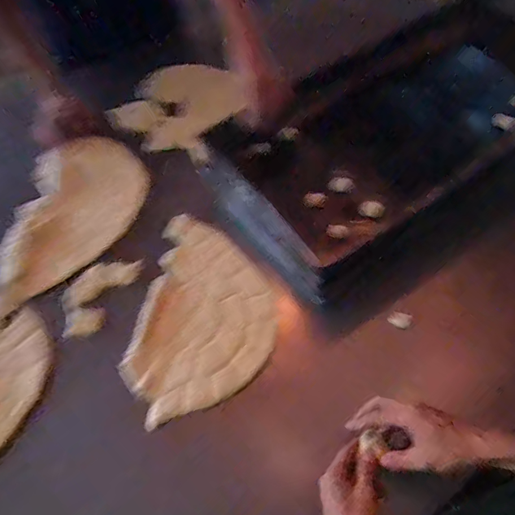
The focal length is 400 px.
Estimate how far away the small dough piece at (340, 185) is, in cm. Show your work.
Edge pixels: (327, 185), (354, 185)
True span ≈ 4.8 cm
Span in the image = 354 − 327 = 27 px
Distance = focal length × true span ÷ span in the image = 400 × 4.8 ÷ 27 = 71.1 cm
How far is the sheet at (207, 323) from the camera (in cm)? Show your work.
Edge pixels: (220, 229), (152, 431)
True span ≈ 35.6 cm
Span in the image = √((220 − 152)² + (431 − 229)²) = 213 px
Distance = focal length × true span ÷ span in the image = 400 × 35.6 ÷ 213 = 66.9 cm
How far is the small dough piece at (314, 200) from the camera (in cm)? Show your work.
Edge pixels: (302, 199), (326, 199)
True span ≈ 4.1 cm
Span in the image = 326 − 302 = 24 px
Distance = focal length × true span ÷ span in the image = 400 × 4.1 ÷ 24 = 68.3 cm
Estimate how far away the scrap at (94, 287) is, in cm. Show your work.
Edge pixels: (120, 261), (64, 338)
True span ≈ 16.6 cm
Span in the image = √((120 − 64)² + (338 − 261)²) = 95 px
Distance = focal length × true span ÷ span in the image = 400 × 16.6 ÷ 95 = 69.9 cm
